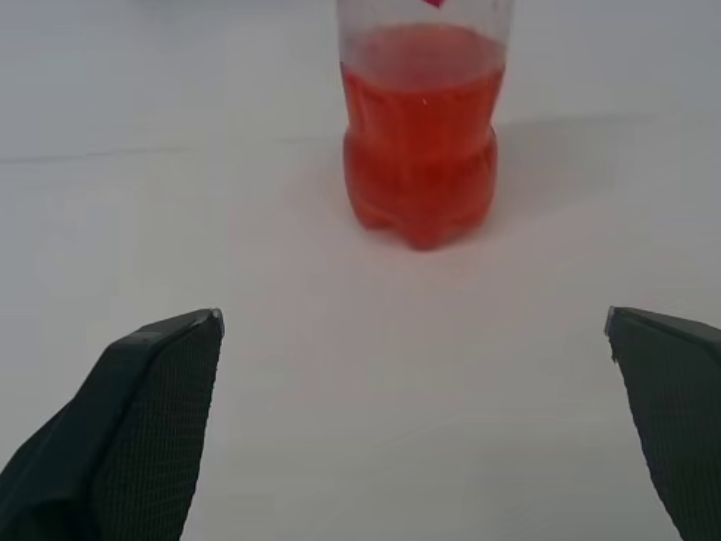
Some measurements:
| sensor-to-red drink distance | 20.5 cm |
